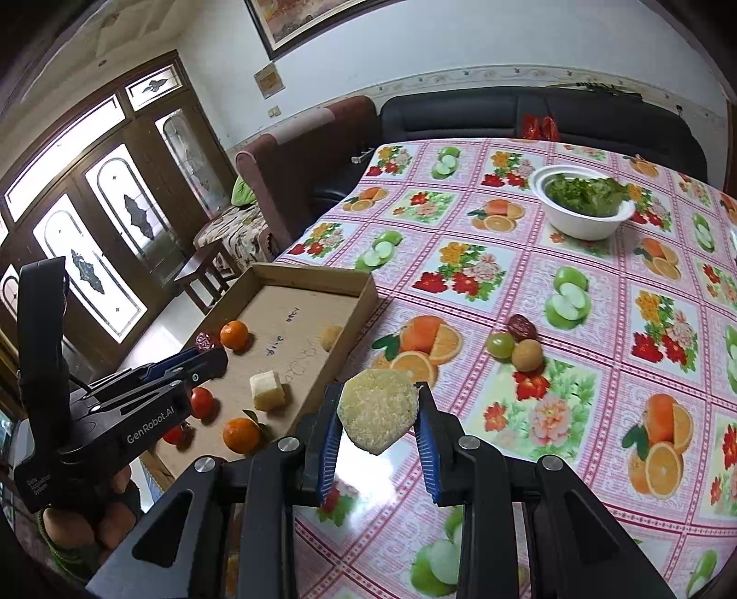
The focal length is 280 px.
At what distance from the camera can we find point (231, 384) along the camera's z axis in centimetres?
28.5

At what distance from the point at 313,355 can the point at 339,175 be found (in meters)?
1.389

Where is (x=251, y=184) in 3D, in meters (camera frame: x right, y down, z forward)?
(-0.632, -0.673, 1.231)

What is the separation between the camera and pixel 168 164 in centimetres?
205.8

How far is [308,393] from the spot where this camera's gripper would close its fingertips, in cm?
10.4

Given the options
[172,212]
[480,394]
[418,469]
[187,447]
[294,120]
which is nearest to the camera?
[418,469]

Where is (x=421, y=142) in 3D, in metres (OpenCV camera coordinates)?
(0.094, -0.359, 0.500)

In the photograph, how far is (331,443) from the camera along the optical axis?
0.081m

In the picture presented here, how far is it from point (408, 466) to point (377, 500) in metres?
0.035

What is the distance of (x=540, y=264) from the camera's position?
0.278 meters

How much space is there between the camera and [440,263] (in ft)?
1.083

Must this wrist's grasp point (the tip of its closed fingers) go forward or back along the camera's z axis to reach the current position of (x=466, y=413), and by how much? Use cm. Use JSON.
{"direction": "forward", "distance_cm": 7.8}

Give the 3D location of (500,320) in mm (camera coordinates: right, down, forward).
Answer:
(119, 3, 254)

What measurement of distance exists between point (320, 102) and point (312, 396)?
2.307 m

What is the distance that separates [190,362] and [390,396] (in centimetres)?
14.0

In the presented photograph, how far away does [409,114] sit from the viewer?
1288 mm

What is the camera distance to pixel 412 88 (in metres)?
1.328

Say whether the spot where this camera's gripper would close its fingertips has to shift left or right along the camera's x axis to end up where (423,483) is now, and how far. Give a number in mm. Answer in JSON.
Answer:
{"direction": "right", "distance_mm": 33}

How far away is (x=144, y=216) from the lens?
204.7 cm

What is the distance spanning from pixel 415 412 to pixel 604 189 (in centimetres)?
34.9

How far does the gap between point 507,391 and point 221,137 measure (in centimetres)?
365.6

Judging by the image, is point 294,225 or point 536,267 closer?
point 536,267

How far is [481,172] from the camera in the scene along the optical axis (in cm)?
41.7

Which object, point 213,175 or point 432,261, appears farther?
point 213,175

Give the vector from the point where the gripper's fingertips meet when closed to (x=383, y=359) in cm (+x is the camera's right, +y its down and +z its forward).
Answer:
(0.6, 0.3, 13.5)

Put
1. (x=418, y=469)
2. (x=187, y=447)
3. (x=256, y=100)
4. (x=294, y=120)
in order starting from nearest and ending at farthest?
1. (x=418, y=469)
2. (x=187, y=447)
3. (x=294, y=120)
4. (x=256, y=100)
